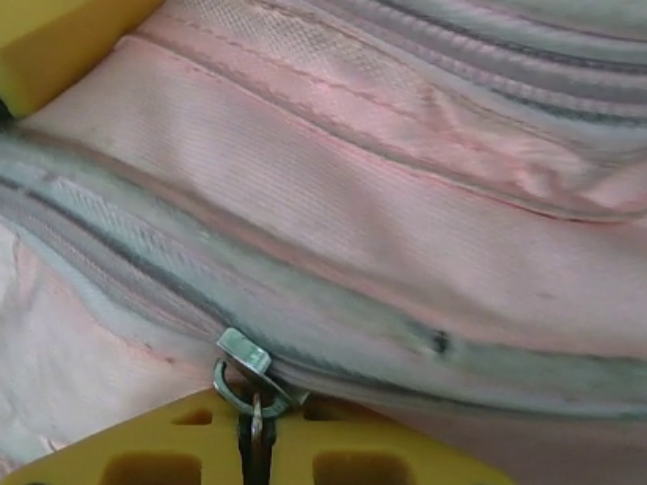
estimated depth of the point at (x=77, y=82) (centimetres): 8.9
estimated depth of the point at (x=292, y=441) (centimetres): 7.5
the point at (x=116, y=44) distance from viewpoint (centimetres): 9.0
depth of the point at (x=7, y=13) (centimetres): 7.2
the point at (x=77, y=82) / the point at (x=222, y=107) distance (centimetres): 2.3
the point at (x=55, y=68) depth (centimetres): 8.2
